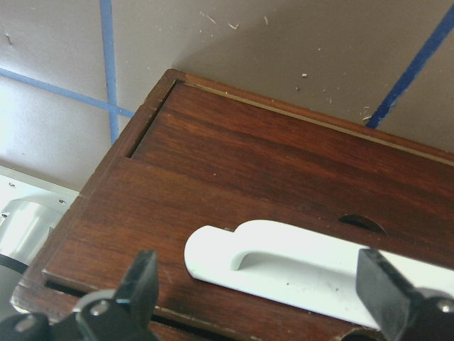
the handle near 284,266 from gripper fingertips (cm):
1.6
